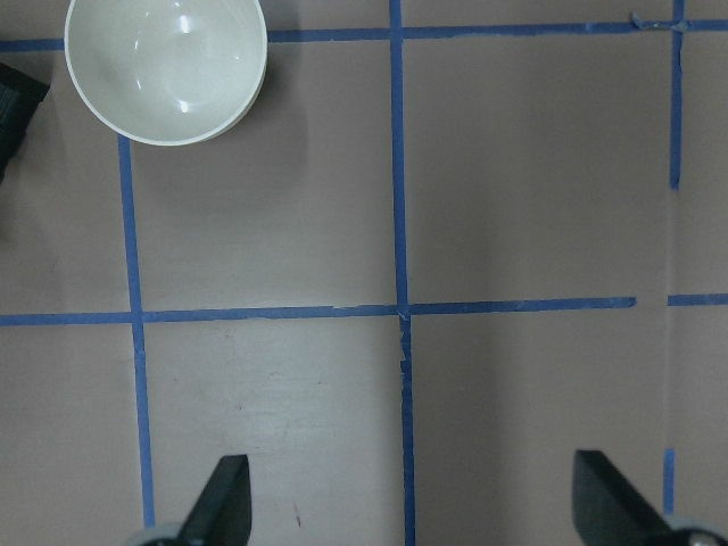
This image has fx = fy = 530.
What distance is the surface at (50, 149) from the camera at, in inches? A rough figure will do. Approximately 18 in.
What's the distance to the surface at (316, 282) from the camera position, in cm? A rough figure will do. Approximately 47 cm.
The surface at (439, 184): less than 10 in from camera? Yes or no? No.
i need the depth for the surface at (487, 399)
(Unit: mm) Approximately 481 mm.
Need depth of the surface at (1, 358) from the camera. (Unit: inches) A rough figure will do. Approximately 19 in.
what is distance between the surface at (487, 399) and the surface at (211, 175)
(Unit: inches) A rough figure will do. Approximately 13 in.
